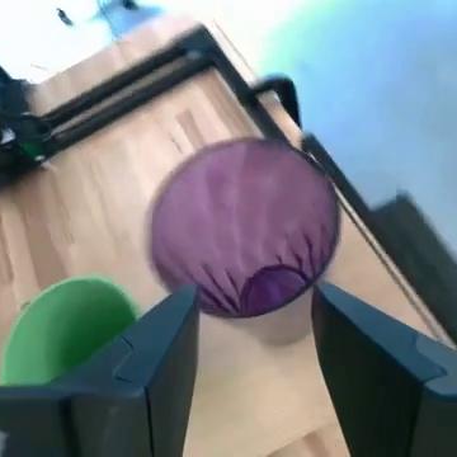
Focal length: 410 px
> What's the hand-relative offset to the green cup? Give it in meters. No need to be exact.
Left: 0.10 m, down: 0.08 m, forward: 0.13 m.
